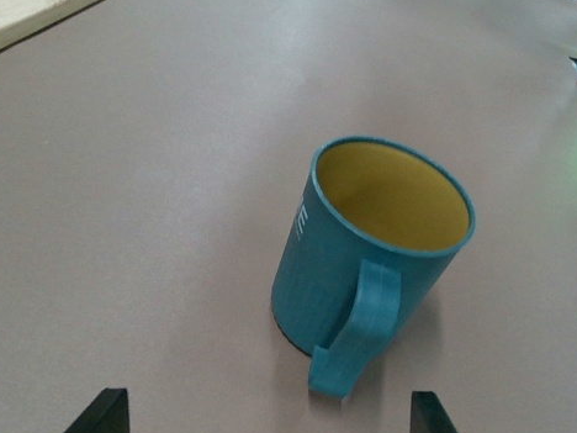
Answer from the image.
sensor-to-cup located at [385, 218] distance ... 27.1cm
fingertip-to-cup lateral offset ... 5.7cm to the right
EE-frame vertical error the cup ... 5.2cm up
